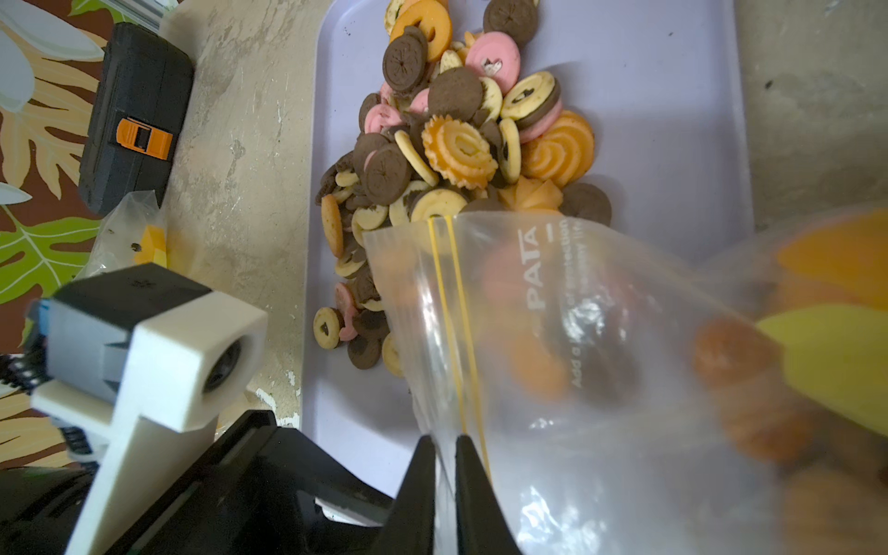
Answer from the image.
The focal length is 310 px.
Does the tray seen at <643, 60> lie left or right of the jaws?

Right for the tray seen at <643, 60>.

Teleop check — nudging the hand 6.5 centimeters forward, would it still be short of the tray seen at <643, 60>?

Yes

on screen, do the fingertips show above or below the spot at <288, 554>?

The fingertips appear above the spot at <288, 554> in the picture.

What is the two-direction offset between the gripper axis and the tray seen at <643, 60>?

Move 9.7 centimeters right and 10.8 centimeters up.

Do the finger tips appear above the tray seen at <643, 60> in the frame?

No.

